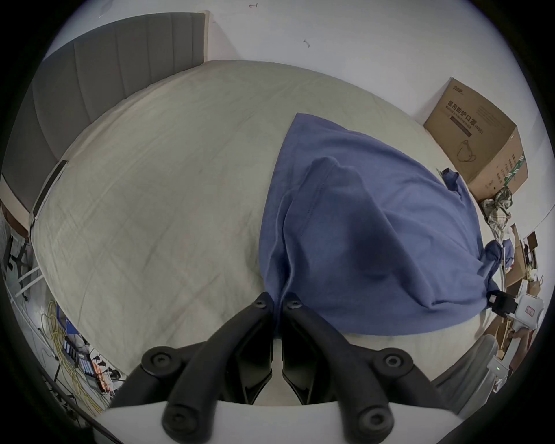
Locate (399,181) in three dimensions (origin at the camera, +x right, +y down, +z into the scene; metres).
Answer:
(0.184, -0.061, 0.199)

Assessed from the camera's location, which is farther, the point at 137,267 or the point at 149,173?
the point at 149,173

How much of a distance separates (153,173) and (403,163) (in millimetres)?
379

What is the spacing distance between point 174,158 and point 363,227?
0.731 ft

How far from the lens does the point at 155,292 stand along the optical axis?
95mm

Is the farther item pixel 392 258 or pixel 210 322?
pixel 392 258

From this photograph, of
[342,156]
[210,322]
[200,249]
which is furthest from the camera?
[342,156]

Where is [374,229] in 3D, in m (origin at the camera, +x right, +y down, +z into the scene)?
(0.095, 0.007, 0.143)

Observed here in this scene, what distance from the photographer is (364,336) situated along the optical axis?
0.11 m

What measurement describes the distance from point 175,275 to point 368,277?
164 millimetres

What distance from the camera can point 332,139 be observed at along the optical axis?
0.22 meters

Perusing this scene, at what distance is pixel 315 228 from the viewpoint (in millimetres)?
145

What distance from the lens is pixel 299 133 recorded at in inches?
8.49

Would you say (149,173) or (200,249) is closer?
(200,249)

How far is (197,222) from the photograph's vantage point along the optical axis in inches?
5.07

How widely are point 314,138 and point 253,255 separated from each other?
186 mm

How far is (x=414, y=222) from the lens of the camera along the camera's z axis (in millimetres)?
160

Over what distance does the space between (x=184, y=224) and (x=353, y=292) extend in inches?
6.11

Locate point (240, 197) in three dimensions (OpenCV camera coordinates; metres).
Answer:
(-0.034, -0.023, 0.148)

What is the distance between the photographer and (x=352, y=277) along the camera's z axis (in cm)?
12.9

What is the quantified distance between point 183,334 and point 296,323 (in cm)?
8.3

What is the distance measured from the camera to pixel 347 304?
116mm

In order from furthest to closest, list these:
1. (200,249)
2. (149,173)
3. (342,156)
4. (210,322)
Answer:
(342,156) > (149,173) > (200,249) > (210,322)
